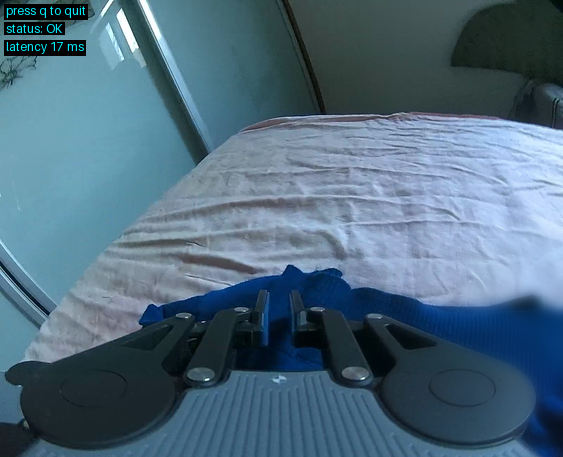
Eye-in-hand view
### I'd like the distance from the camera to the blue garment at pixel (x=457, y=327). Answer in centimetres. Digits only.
12.6

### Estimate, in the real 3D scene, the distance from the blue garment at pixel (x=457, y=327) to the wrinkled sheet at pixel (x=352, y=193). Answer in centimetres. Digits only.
18.4

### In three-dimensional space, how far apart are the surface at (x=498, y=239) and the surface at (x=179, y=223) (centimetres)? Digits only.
37.5

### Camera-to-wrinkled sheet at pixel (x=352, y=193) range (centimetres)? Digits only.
27.6

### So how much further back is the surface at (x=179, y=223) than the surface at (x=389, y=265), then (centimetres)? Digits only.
15.4

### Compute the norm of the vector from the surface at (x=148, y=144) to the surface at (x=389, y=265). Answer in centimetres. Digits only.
76.0

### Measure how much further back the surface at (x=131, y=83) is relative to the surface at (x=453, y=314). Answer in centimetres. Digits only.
44.8

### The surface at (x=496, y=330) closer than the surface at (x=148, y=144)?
Yes.

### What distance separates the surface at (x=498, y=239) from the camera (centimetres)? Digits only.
16.7

